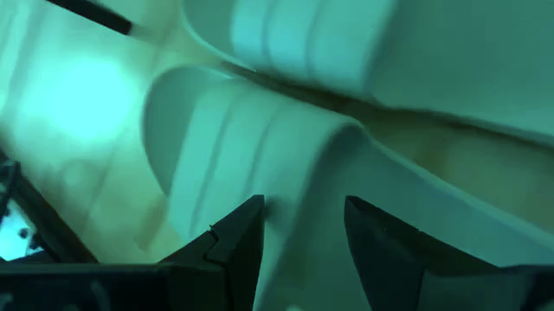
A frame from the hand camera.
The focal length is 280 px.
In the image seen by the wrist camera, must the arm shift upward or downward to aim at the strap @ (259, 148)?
up

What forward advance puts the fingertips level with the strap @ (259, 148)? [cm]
1.7

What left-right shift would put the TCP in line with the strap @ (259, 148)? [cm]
left 1.9

